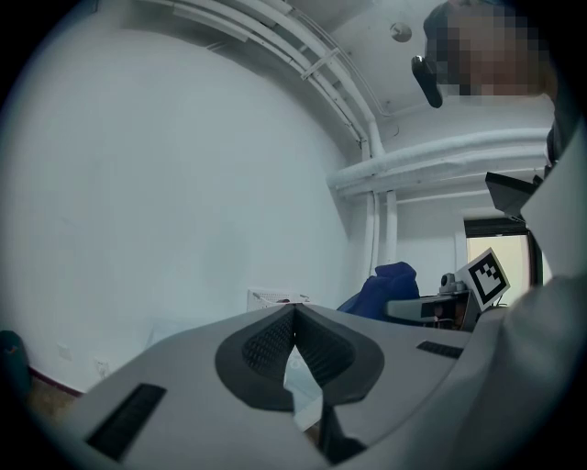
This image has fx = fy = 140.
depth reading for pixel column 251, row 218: 78 cm.
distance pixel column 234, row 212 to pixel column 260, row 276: 40 cm.
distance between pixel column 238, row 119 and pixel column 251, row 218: 68 cm.
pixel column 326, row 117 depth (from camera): 138 cm.
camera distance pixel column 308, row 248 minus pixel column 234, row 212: 35 cm.
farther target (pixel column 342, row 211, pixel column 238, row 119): Pixel column 342, row 211.
